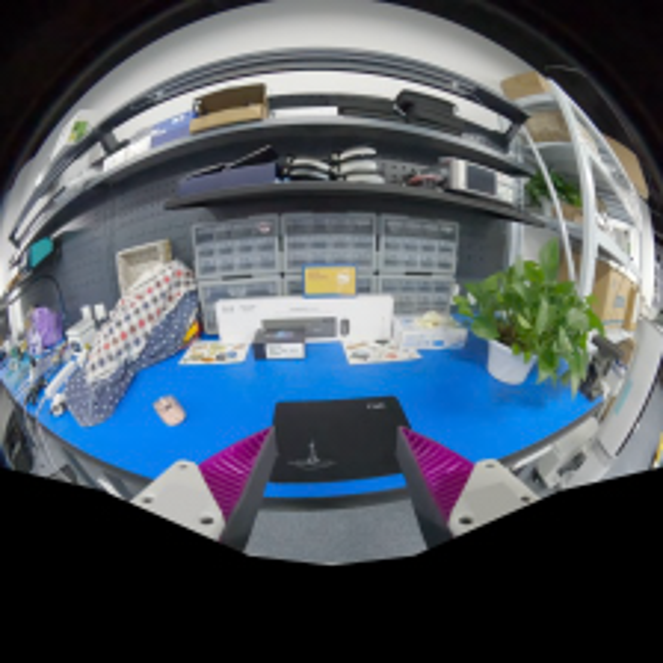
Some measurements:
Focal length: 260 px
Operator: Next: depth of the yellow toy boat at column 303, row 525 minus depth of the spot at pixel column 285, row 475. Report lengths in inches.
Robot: I don't see a yellow toy boat.
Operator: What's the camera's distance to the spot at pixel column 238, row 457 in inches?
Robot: About 4.5 inches from the camera.
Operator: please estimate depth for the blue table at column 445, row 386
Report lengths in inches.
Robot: I'd estimate 22.7 inches.
